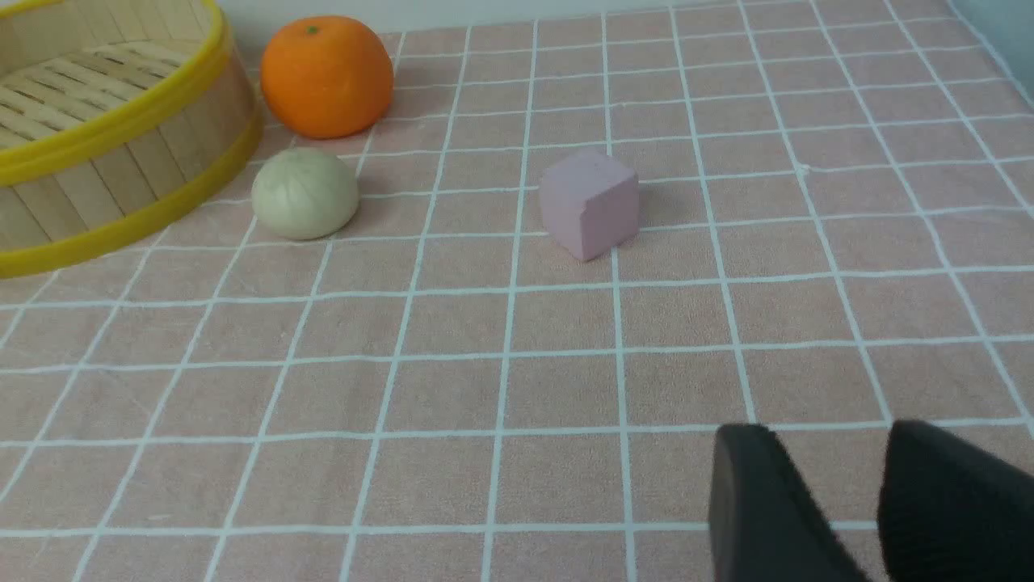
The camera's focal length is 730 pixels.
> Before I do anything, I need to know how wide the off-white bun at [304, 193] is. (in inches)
Approximately 2 in.
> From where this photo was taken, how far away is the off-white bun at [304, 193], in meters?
Approximately 0.37 m.
